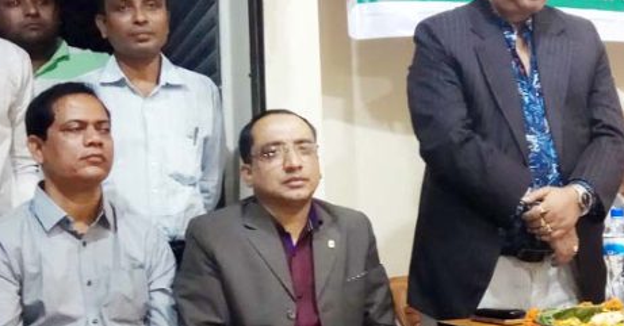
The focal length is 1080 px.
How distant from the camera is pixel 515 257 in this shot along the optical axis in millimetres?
2459

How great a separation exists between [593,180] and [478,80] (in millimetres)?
346

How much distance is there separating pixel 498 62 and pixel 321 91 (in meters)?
1.15

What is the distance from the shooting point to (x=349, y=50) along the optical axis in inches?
144

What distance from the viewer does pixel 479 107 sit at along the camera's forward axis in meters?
2.48

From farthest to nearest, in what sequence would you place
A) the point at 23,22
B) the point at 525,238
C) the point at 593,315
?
the point at 23,22 → the point at 525,238 → the point at 593,315

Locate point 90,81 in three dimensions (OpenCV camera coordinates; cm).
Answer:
(-63, -23, 313)

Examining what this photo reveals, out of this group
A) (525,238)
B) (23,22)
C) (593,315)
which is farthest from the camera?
(23,22)

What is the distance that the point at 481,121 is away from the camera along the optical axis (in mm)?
2480

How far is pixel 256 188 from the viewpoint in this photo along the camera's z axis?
285 cm

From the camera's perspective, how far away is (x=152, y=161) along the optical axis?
314 centimetres

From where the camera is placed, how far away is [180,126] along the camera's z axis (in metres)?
3.19

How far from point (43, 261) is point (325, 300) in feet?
2.28

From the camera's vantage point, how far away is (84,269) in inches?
106

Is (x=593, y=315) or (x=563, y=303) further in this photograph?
(x=563, y=303)

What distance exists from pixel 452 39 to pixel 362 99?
1.18m

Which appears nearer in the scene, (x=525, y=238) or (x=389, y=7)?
(x=525, y=238)

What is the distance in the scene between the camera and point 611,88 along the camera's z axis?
8.50ft

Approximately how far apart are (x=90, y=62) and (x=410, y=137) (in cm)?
116

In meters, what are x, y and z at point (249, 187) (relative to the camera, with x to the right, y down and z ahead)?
(-0.18, 0.07, 3.19)

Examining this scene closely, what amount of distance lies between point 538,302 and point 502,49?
590 mm

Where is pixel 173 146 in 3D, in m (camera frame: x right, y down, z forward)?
(-0.40, -0.05, 3.17)
